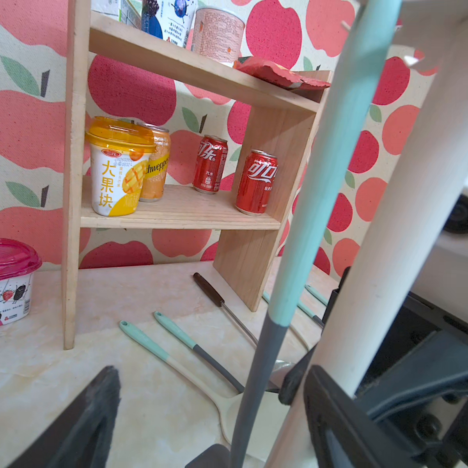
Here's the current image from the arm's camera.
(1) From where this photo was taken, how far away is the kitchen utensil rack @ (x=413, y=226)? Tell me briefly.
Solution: It's roughly 6.9 centimeters from the lens.
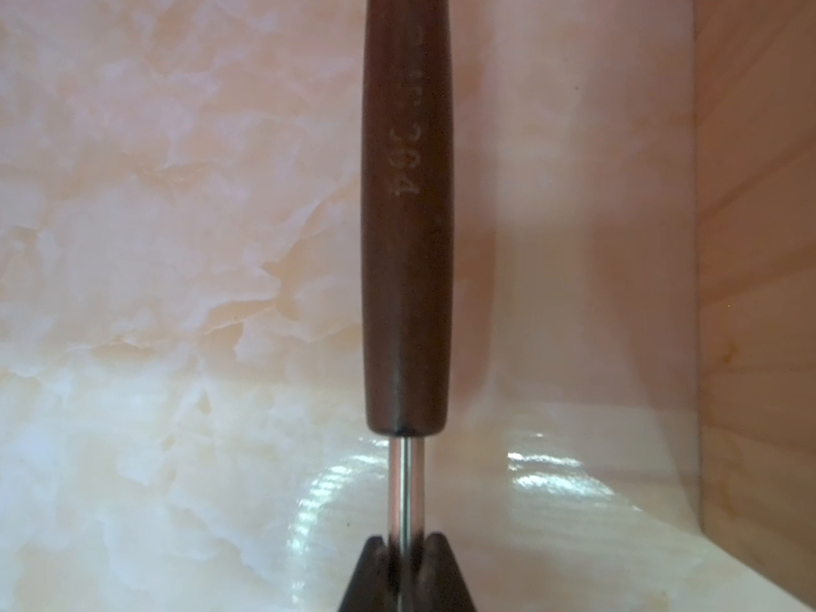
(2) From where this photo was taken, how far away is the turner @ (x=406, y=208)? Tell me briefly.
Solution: It's roughly 8.6 centimeters from the lens.
